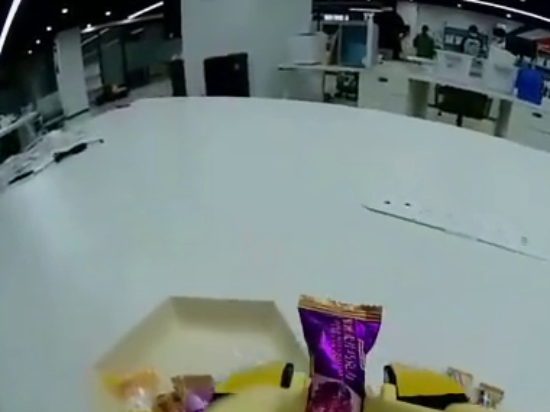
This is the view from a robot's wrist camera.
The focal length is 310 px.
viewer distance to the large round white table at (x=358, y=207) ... 46.3 cm
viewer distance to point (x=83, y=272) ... 38.5 cm
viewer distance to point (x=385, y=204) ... 46.2 cm
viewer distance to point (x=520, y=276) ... 28.9 cm
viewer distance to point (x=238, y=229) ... 44.1 cm
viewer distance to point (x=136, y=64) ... 564.3 cm
